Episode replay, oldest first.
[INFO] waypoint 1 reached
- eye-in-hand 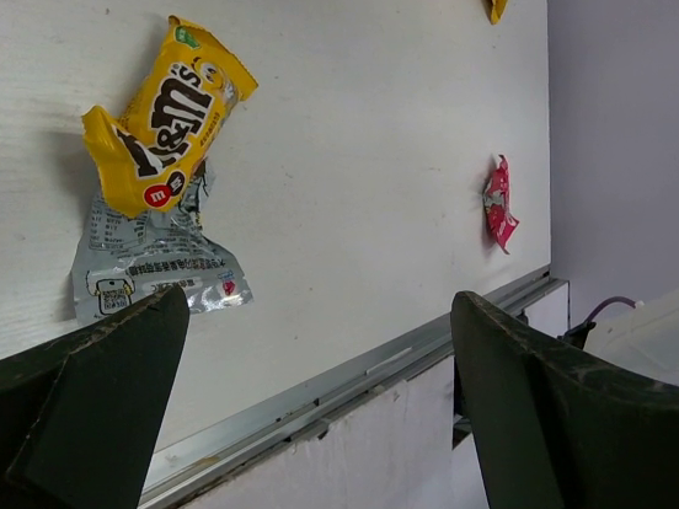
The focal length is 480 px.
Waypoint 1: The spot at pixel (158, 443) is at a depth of 0.279 metres.
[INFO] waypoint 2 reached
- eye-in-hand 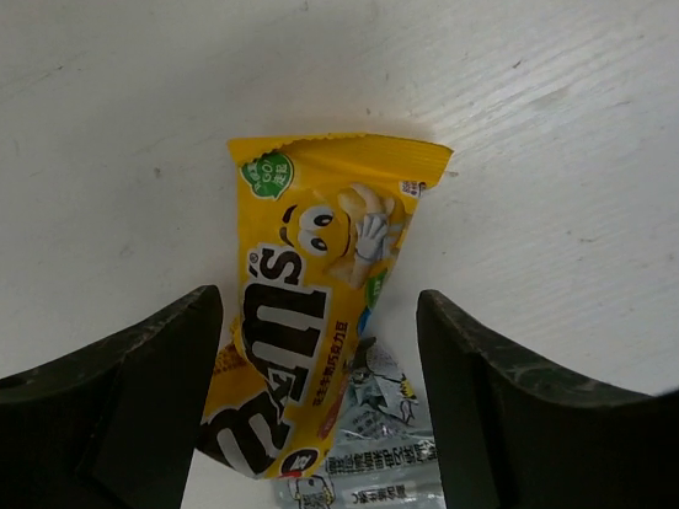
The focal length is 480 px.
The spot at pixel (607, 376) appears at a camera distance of 0.200 metres.
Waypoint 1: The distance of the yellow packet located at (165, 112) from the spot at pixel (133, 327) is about 0.154 metres.
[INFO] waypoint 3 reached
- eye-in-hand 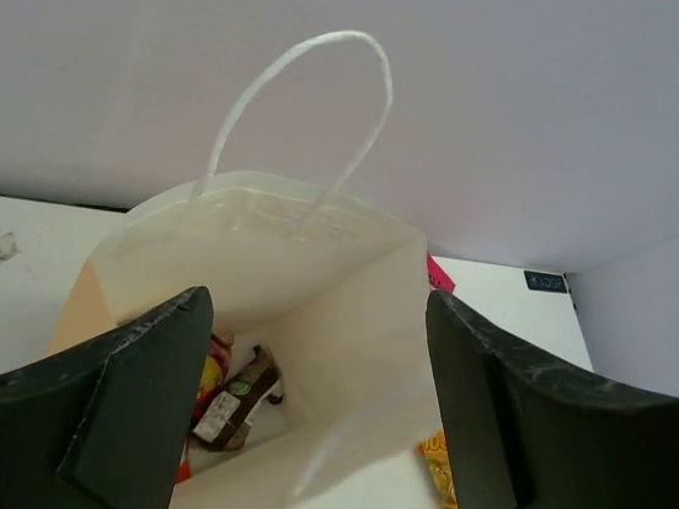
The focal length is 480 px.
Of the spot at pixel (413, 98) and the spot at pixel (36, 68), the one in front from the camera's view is the spot at pixel (36, 68).
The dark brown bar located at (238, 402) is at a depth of 0.431 metres.
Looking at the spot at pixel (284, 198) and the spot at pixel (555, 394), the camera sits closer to the spot at pixel (555, 394).
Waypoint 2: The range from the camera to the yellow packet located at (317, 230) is 0.135 metres.
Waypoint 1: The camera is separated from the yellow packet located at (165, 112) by 0.234 metres.
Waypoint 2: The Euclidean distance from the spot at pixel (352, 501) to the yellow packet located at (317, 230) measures 0.128 metres.
